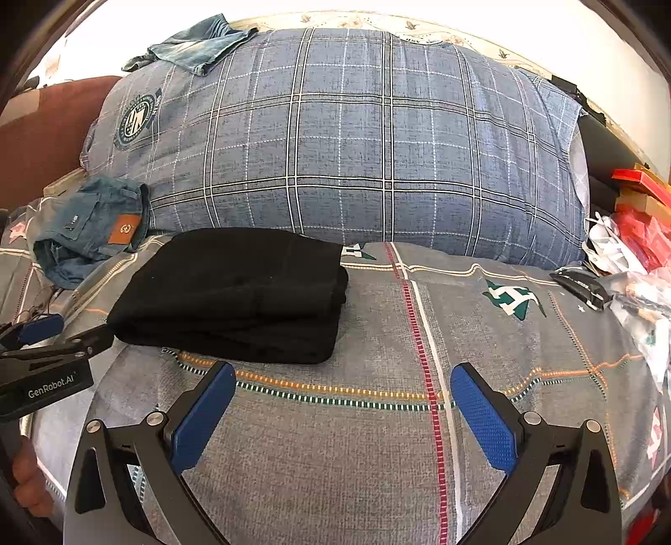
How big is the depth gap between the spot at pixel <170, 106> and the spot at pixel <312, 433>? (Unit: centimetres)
Along the optical axis, the spot at pixel <170, 106> lies beyond the spot at pixel <312, 433> by 19.5 centimetres.
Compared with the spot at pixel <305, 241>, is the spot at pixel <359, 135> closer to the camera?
No.
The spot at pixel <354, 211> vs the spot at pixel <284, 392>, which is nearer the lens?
Measured from the camera, the closer of the spot at pixel <354, 211> and the spot at pixel <284, 392> is the spot at pixel <284, 392>.
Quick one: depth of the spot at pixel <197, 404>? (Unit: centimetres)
The distance between the camera and the spot at pixel <197, 404> comes out to 7.2 centimetres.
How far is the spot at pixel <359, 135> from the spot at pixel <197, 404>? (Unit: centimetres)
In the real scene, the spot at pixel <359, 135> and the spot at pixel <197, 404> are separated by 42.0 centimetres, point to point.
